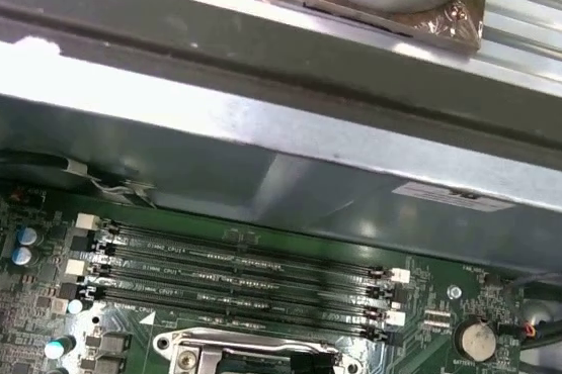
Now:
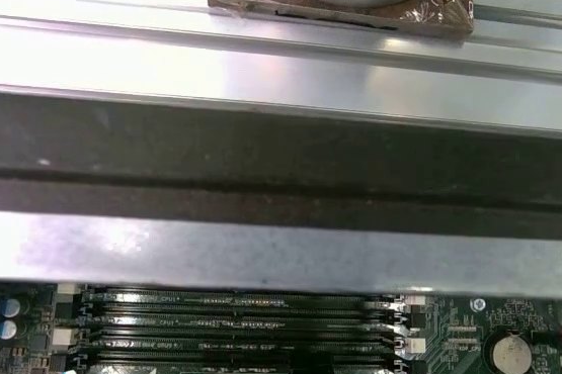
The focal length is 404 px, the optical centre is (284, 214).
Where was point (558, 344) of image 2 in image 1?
[520, 335]
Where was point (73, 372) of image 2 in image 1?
[79, 303]
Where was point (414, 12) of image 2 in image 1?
[429, 23]
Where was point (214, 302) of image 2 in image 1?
[216, 258]
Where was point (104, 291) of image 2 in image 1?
[117, 233]
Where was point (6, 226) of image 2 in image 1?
[158, 87]
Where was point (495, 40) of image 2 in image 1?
[498, 61]
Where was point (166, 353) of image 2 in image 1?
[167, 298]
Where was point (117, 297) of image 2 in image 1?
[128, 241]
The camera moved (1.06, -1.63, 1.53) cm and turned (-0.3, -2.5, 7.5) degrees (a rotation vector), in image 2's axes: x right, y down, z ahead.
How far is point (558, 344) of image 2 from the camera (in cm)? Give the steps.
Same point in image 1: (520, 335)
Lens distortion: small
With the camera's turn undone = (520, 335) rotated by (0.3, 2.5, -7.5) degrees = (558, 302)
Disparity in y = 302 - 344 = -42 px
Pixels from centre = 302 - 214 = 88 px
Depth = (focal length * move down - pixels from centre * move ahead) / disparity = (404 * (-1.63) - 88 * 1.53) / (-42) = (-658.52 - 134.64) / (-42) = -793.16 / (-42) = 18.9 cm
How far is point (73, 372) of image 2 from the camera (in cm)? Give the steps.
Same point in image 1: (79, 303)
Lens distortion: small
With the camera's turn undone = (79, 303) rotated by (0.3, 2.5, -7.5) degrees = (114, 323)
Disparity in y = 323 - 372 = -49 px
Pixels from centre = 323 - 214 = 109 px
Depth = (focal length * move down - pixels from centre * move ahead) / disparity = (404 * (-1.63) - 109 * 1.53) / (-49) = (-658.52 - 166.77) / (-49) = -825.29 / (-49) = 16.8 cm
